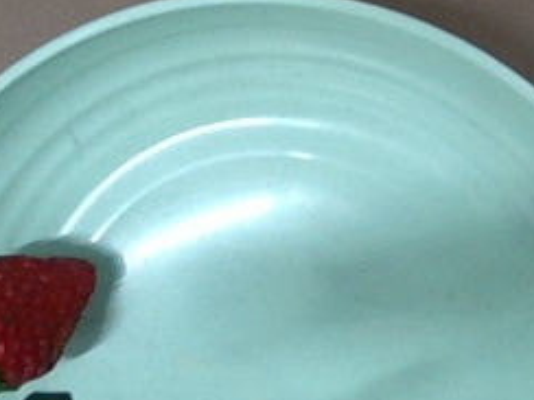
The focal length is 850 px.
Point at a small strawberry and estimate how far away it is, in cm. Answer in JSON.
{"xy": [5, 320], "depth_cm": 19.3}
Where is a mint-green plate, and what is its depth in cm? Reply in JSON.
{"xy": [388, 265], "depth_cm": 20.9}
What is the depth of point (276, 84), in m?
0.20
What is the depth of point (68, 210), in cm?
21.4
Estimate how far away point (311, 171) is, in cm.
20.9
